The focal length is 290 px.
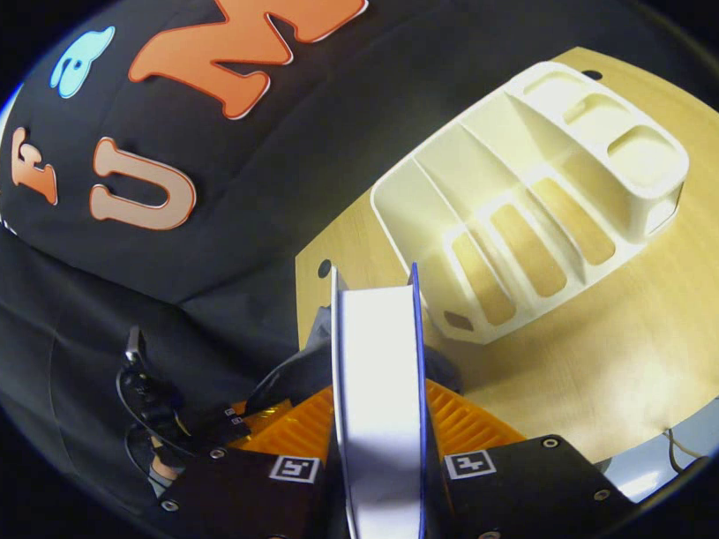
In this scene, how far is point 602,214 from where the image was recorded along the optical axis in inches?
10.27

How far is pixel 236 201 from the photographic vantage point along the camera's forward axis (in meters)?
0.617

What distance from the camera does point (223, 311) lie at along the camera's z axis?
95.3 cm

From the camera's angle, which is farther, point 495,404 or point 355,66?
point 355,66

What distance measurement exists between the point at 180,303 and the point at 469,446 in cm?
112.0

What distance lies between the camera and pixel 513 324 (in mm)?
341

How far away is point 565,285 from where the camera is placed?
11.67 inches

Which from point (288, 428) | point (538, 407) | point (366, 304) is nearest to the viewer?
point (288, 428)

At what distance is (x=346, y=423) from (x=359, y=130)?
0.578 metres

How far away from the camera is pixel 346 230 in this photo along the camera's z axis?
718 mm

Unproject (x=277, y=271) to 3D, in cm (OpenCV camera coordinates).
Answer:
(-27.5, 0.7, 91.8)

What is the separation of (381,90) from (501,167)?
0.291 metres

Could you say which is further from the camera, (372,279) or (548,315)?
(372,279)

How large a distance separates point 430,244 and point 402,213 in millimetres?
90

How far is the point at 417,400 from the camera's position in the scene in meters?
0.103

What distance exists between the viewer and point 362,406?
0.105 metres

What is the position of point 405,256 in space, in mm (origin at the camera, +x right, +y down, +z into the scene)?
(52, -17, 320)

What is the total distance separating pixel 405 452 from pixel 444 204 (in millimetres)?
370

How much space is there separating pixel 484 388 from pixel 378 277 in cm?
32.3

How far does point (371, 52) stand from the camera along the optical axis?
0.355m

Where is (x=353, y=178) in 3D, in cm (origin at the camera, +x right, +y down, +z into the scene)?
(-1.6, -24.7, 64.7)

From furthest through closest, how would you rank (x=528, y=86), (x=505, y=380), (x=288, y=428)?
(x=505, y=380), (x=528, y=86), (x=288, y=428)

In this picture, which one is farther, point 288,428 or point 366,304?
point 366,304
